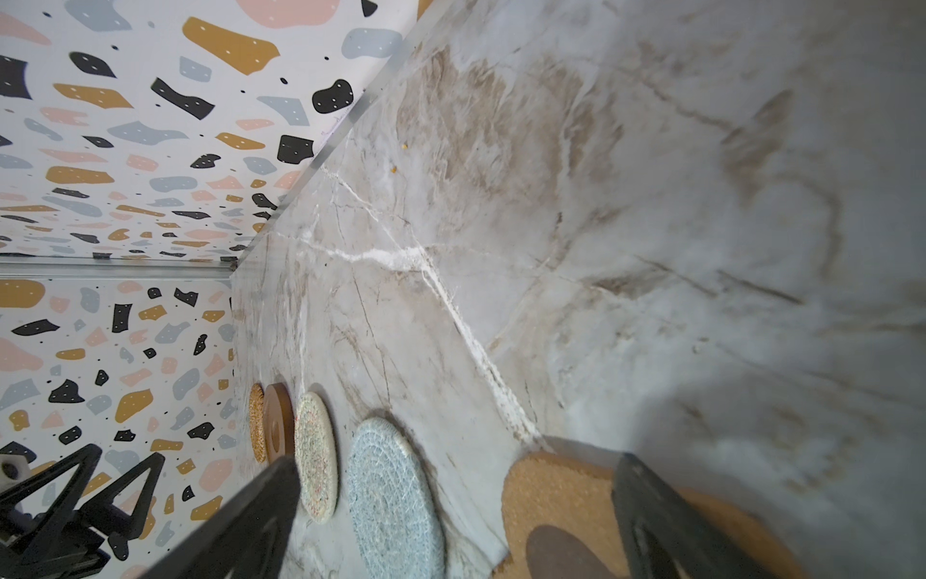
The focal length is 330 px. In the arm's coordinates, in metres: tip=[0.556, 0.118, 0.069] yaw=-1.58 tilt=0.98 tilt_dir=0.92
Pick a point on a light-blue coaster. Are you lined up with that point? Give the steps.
Light-blue coaster: at (393, 501)
Spot straight below the gripper: (545, 431)
Offset right in the picture ≈ -0.102 m
Offset up in the picture ≈ -0.064 m
Picture right, in the arm's axes = (cos(yaw), sin(yaw)) = (cos(-1.58), sin(-1.58)) = (-0.009, -1.000)
Picture up, in the arm's axes = (-sin(yaw), cos(yaw)) = (1.000, -0.009)
Move = offset right × picture right + offset up × picture up = -0.102 × (-0.009, -1.000) + (-0.064) × (1.000, -0.009) = (-0.063, 0.103) m
Target = tip + move = (0.556, 0.118) + (-0.063, 0.103) = (0.493, 0.221) m
Distance to move = √((-0.063)² + 0.103²) = 0.121 m
Lined up (within 0.02 m)? 0.121 ≥ 0.02, so no
